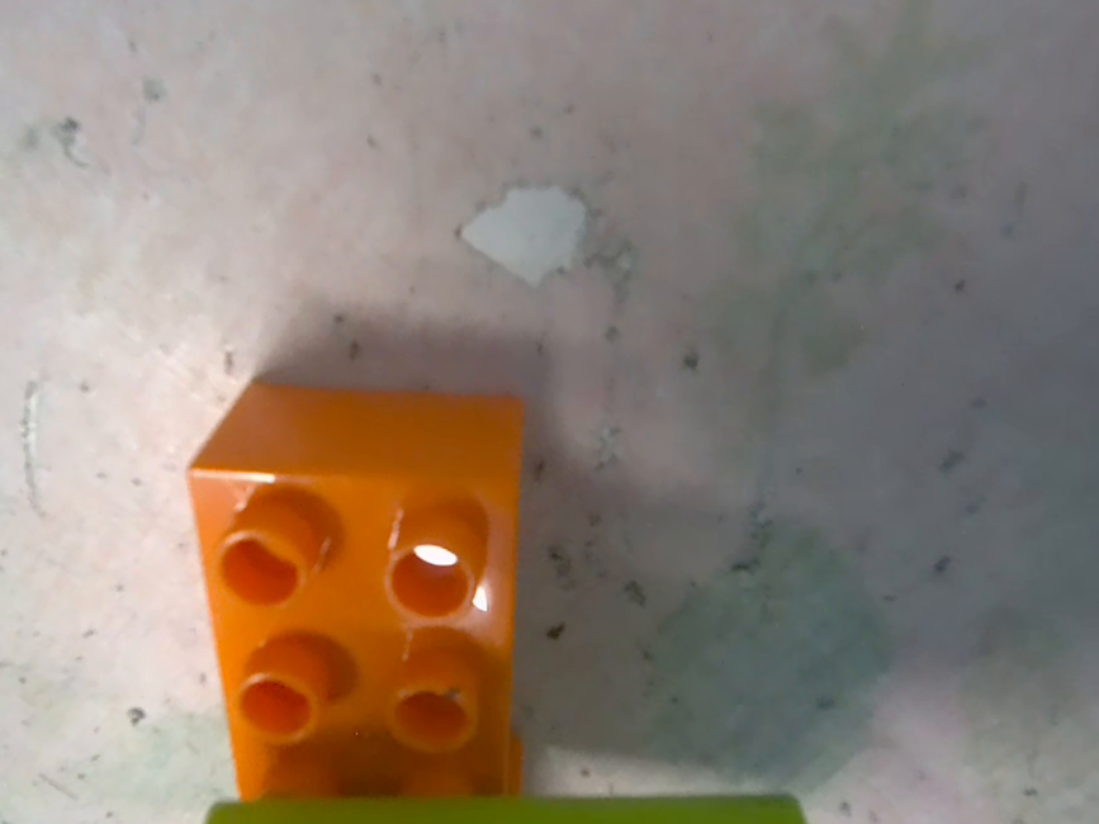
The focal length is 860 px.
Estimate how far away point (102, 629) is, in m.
0.118
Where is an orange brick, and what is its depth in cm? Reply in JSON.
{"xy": [351, 492], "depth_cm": 8.2}
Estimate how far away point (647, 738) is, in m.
0.120
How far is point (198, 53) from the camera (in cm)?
8.5
